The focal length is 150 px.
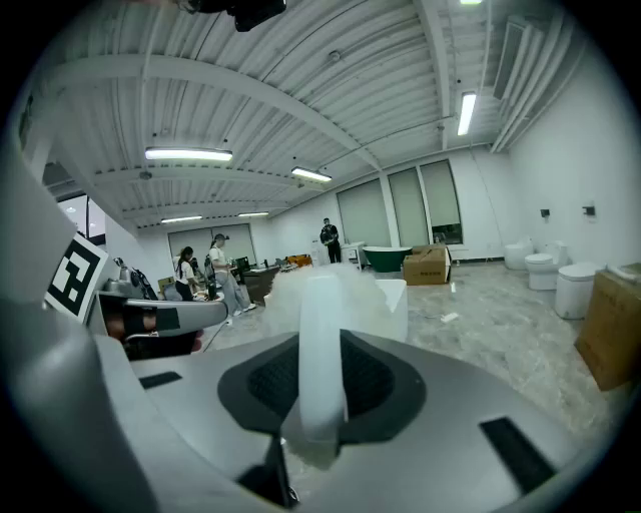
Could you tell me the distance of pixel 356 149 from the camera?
8.299 feet

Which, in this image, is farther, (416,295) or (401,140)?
(401,140)

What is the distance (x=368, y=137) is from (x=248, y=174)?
2.588 metres

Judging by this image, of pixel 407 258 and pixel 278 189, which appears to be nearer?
pixel 407 258

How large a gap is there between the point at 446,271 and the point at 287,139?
3542mm

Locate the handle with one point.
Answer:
[321,371]

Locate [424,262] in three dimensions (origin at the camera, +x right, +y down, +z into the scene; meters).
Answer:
(1.771, 0.080, 2.375)

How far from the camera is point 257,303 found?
3074 mm

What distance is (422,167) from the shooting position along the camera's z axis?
317.5 centimetres

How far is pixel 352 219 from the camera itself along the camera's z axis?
15.896 ft

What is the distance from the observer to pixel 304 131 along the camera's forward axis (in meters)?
2.084

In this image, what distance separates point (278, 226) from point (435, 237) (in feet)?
20.274

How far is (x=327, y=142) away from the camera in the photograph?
98.76 inches

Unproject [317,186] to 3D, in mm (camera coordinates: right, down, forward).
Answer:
(-173, -2290, 4638)

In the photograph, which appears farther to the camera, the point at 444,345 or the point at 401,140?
the point at 401,140

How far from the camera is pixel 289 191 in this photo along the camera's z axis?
4881 millimetres

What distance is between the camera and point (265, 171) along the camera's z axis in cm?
311.9

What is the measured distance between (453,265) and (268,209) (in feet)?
21.311

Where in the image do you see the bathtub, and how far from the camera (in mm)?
(397, 301), 1041 mm
